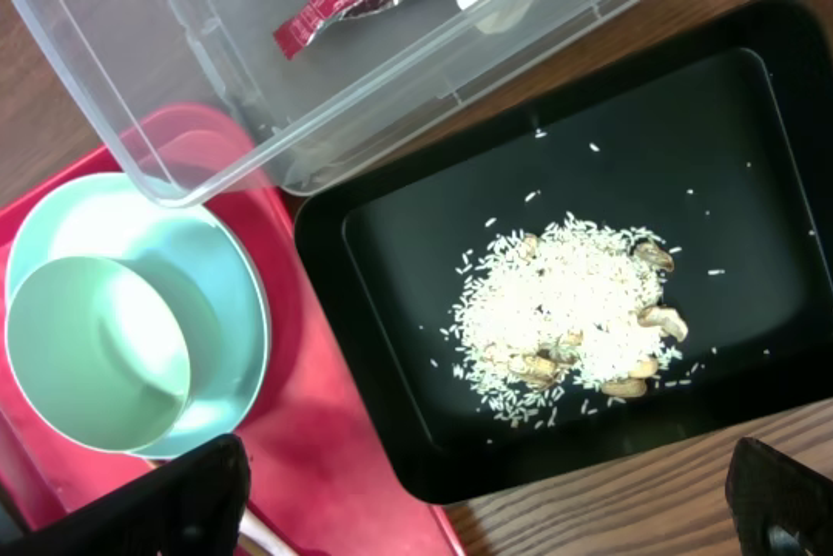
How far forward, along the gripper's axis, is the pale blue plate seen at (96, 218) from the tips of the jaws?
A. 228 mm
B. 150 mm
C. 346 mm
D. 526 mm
A

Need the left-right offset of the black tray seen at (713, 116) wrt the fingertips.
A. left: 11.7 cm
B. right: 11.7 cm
B

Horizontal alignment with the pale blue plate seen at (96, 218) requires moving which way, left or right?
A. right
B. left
B

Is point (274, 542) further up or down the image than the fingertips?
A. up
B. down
B

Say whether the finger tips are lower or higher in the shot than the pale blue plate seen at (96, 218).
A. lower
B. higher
A

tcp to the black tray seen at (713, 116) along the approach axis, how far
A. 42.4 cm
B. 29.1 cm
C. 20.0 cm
C

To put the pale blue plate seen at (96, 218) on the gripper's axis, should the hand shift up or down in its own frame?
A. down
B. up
A

